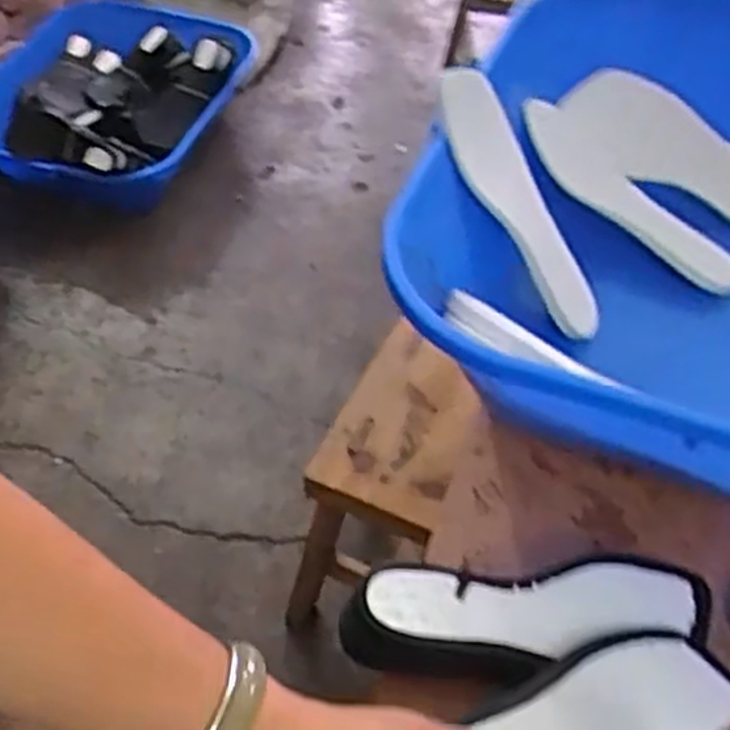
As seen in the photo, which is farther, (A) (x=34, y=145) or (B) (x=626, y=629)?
(A) (x=34, y=145)

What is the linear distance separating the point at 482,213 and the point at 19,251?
1.440 m

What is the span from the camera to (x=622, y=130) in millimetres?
900

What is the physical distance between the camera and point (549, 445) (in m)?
0.733

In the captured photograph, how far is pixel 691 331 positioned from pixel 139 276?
4.150ft

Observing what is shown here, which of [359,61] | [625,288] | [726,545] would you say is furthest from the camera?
[359,61]

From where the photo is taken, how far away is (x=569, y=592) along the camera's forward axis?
2.032 feet

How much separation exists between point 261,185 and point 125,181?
1.350ft

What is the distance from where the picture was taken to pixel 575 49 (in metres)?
0.944

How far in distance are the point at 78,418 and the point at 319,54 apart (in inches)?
53.07

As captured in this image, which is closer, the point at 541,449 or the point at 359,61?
the point at 541,449

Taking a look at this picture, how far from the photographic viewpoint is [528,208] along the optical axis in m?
0.770

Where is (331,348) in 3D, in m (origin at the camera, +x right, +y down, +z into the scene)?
(-0.063, -0.030, 1.739)

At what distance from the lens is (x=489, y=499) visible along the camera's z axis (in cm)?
71.5

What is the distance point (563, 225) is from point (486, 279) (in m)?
0.090

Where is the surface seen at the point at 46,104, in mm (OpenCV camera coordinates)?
(-689, -564, 2015)

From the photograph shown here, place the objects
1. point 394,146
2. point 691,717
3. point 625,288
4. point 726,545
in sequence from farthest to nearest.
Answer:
point 394,146, point 625,288, point 726,545, point 691,717

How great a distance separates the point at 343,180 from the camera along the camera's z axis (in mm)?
2139

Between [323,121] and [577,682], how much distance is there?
72.15 inches

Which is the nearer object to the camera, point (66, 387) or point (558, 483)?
point (558, 483)

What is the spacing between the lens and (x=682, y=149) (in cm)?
89.9

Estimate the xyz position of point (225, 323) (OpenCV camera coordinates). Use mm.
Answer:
(-267, -79, 1778)

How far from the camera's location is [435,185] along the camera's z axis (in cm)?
76.1
